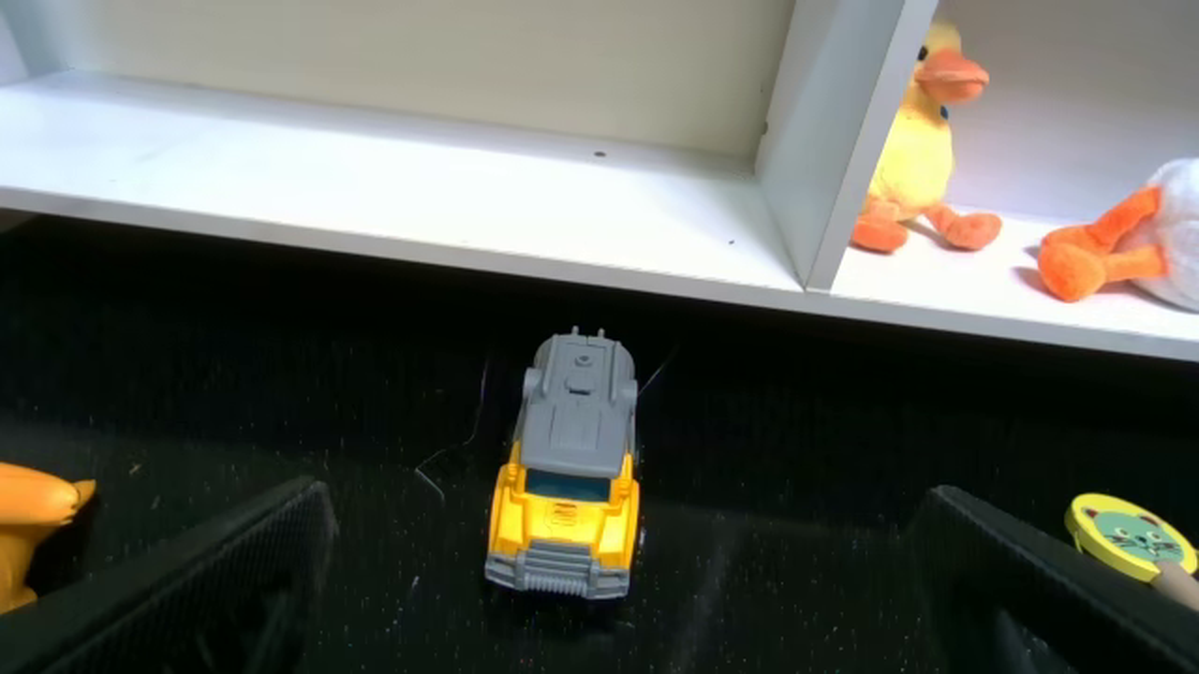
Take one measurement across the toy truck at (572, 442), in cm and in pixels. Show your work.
Actual size ≈ 10.9 cm
Edge pixels: (556, 593), (584, 336)
Size in pixels = sqrt((584 - 556)^2 + (593 - 336)^2) = 259 px
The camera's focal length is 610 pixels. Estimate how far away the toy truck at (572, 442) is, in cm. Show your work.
Distance from the camera = focal length * actual size / size in pixels = 610 * 10.9 / 259 = 25.7 cm
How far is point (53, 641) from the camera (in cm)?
5.1
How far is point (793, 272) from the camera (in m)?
0.314
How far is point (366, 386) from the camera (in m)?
0.346
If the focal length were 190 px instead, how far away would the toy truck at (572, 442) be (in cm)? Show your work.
Distance from the camera = focal length * actual size / size in pixels = 190 * 10.9 / 259 = 8.0 cm
